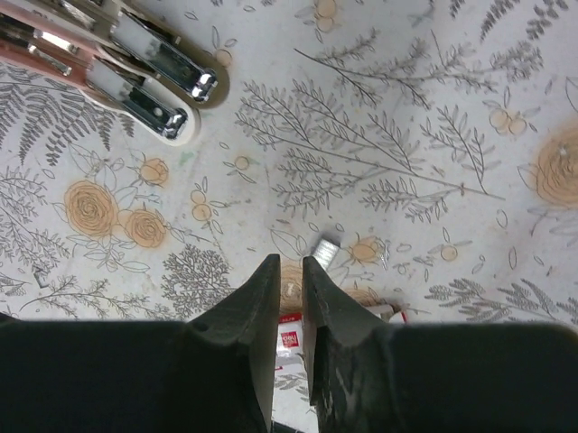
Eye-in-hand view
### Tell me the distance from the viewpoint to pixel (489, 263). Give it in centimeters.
That's 20 cm.

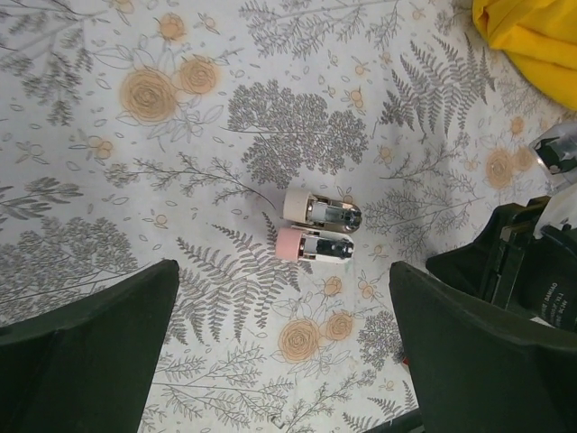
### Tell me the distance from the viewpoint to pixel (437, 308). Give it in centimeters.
That's 10 cm.

